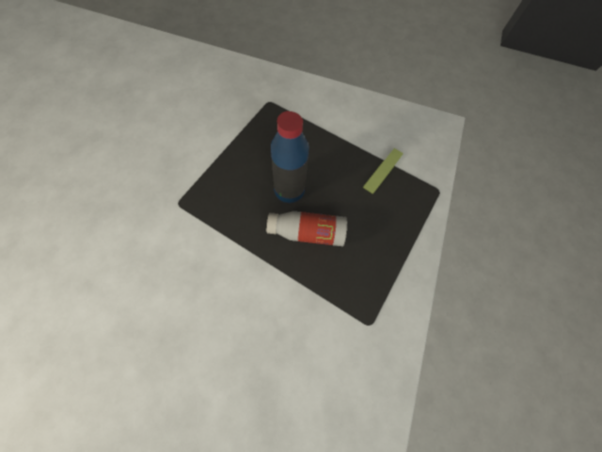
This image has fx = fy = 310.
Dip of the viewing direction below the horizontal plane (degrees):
67
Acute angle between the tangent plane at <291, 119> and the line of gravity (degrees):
90
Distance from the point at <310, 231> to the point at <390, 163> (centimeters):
20
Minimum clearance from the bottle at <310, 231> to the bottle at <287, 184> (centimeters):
3
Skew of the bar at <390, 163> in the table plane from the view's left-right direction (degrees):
53
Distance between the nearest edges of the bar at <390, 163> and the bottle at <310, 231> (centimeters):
8
